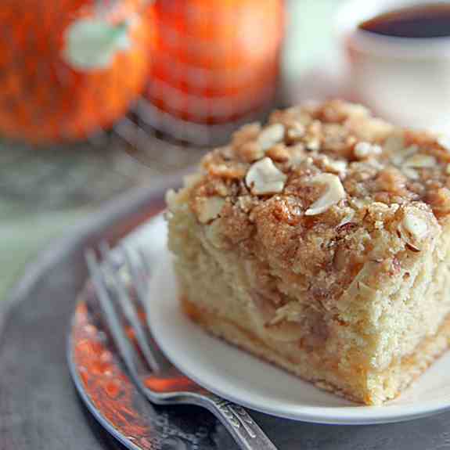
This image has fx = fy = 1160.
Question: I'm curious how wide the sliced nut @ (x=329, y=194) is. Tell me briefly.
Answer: The width across the sliced nut @ (x=329, y=194) works out to 8 mm.

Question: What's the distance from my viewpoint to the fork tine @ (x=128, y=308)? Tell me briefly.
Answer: Looking through the camera, the fork tine @ (x=128, y=308) is about 307 mm away.

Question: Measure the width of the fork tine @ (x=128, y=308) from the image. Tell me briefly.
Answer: For the fork tine @ (x=128, y=308), the width is 3 mm.

